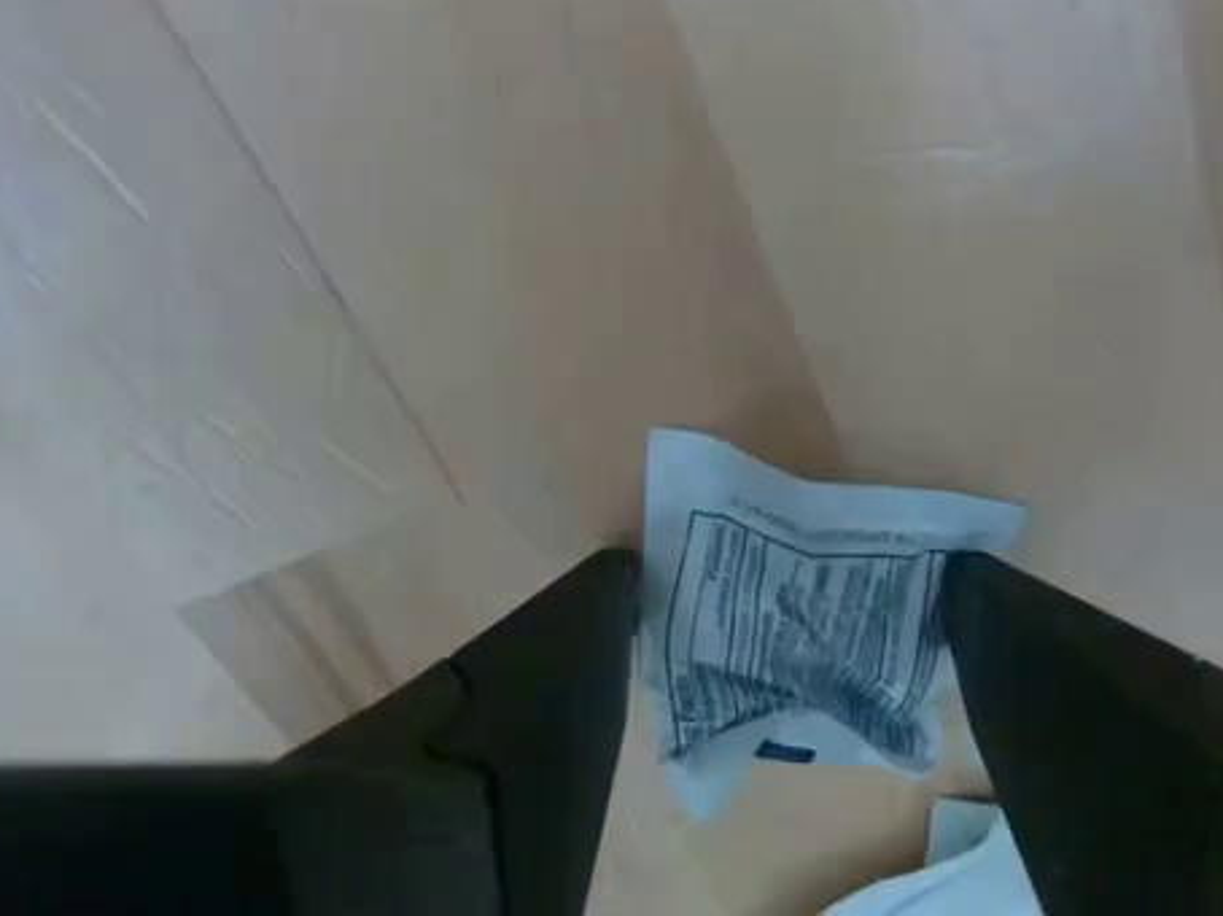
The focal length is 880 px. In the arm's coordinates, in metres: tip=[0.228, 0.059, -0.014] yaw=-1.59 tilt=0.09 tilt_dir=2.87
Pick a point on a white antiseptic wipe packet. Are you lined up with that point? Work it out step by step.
White antiseptic wipe packet: pixel (796, 647)
Going straight down, the gripper lands at: (793, 582)
Gap right in the image: about 0.000 m
Gap up in the image: about -0.006 m
Image right, in the arm's axes = (cos(yaw), sin(yaw)) = (cos(-1.59), sin(-1.59)) = (-0.019, -1.000)
Image up, in the arm's axes = (-sin(yaw), cos(yaw)) = (1.000, -0.019)
Move = gap right * image right + gap up * image up = 0.000 * (-0.019, -1.000) + (-0.006) * (1.000, -0.019) = (-0.006, 0.000) m
Target = tip + move = (0.228, 0.059) + (-0.006, 0.000) = (0.222, 0.059) m
Distance to move = sqrt((-0.006)^2 + 0.000^2) = 0.006 m
Lined up (within 0.02 m)? 0.006 < 0.02, so yes
